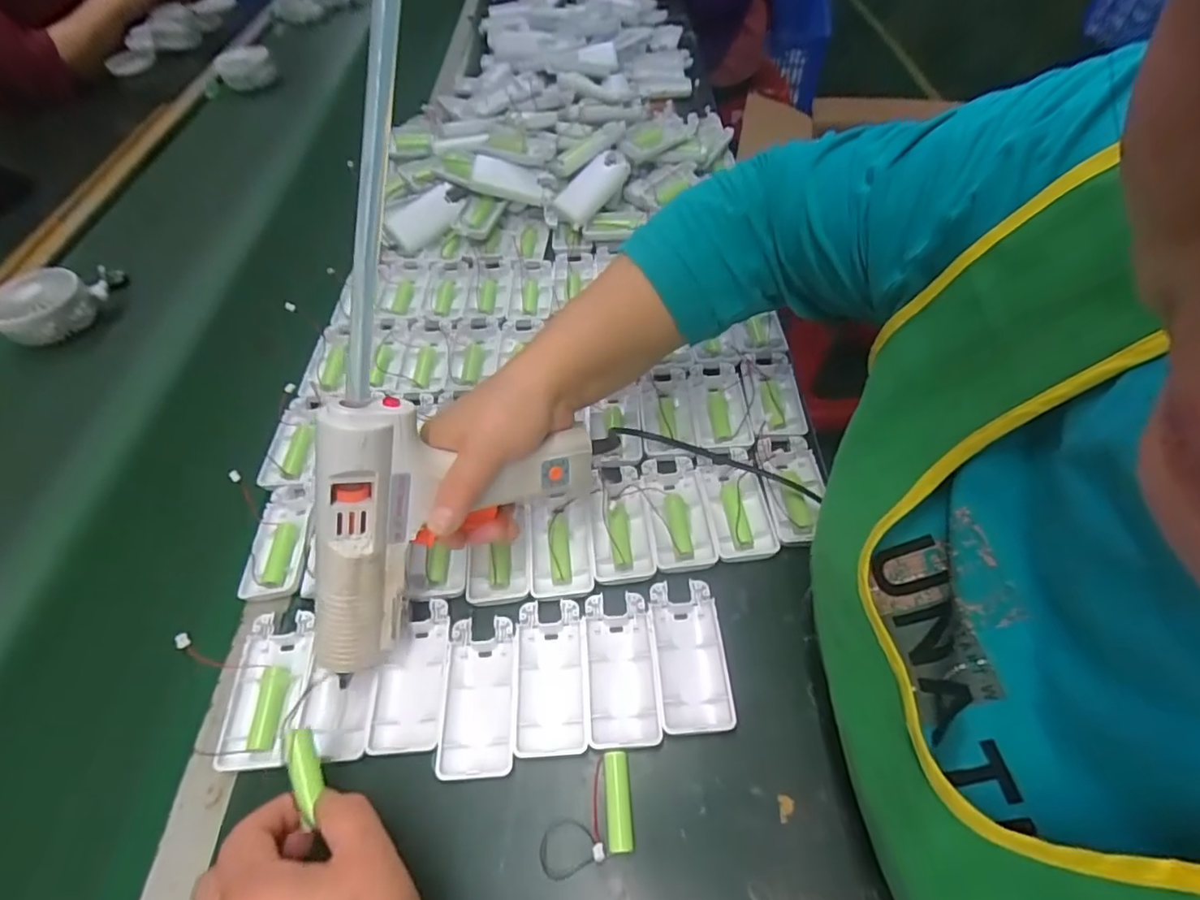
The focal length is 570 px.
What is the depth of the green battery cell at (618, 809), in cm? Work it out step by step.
Endpoints: (615, 750), (621, 853)
Actual size: about 6.0 cm
Size in the image = sqrt((621 - 615)^2 + (853 - 750)^2) = 103 px
Depth = focal length * actual size / size in the image = 570 * 6.0 / 103 = 33.2 cm
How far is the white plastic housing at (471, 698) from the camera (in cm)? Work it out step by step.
Endpoints: (470, 619), (466, 780)
Actual size: about 10.3 cm
Size in the image = sqrt((470 - 466)^2 + (780 - 619)^2) = 161 px
Depth = focal length * actual size / size in the image = 570 * 10.3 / 161 = 36.5 cm
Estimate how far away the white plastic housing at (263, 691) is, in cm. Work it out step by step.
Endpoints: (299, 611), (254, 770)
Actual size: about 10.7 cm
Size in the image = sqrt((299 - 254)^2 + (770 - 611)^2) = 165 px
Depth = focal length * actual size / size in the image = 570 * 10.7 / 165 = 37.0 cm
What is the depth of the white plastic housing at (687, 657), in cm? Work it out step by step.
Endpoints: (691, 579), (707, 733)
Actual size: about 10.1 cm
Size in the image = sqrt((707 - 691)^2 + (733 - 579)^2) = 155 px
Depth = focal length * actual size / size in the image = 570 * 10.1 / 155 = 37.1 cm
